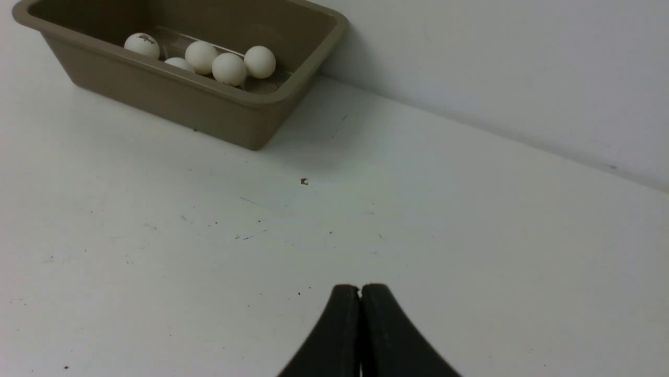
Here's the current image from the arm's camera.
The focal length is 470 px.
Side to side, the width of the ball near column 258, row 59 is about 3.9 centimeters.
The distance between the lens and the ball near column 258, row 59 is 59.8 centimeters.
